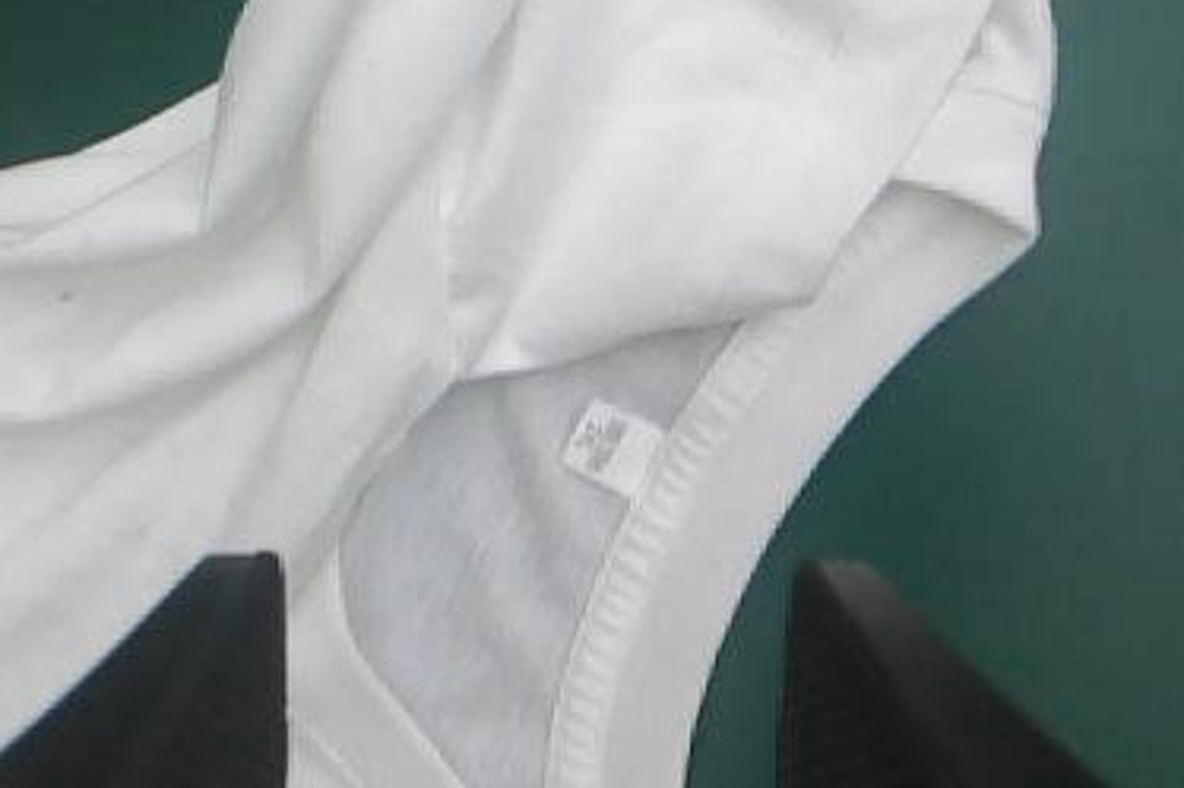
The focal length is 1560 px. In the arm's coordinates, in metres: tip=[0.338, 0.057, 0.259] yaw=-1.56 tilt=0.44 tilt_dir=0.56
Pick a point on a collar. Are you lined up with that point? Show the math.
Collar: at (679, 523)
Going straight down, the gripper lands at: (736, 444)
Error right in the image ≈ -0.011 m
Error up in the image ≈ -0.015 m
Image right, in the arm's axes = (cos(yaw), sin(yaw)) = (cos(-1.56), sin(-1.56)) = (0.011, -1.000)
Image up, in the arm's axes = (-sin(yaw), cos(yaw)) = (1.000, 0.011)
Move = error right · image right + error up · image up = -0.011 · (0.011, -1.000) + (-0.015) · (1.000, 0.011) = (-0.015, 0.011) m
New position = tip + move = (0.338, 0.057) + (-0.015, 0.011) = (0.323, 0.068) m
Length of the move = √((-0.015)² + 0.011²) = 0.019 m
Lined up (within 0.02 m)? 0.019 < 0.02, so yes
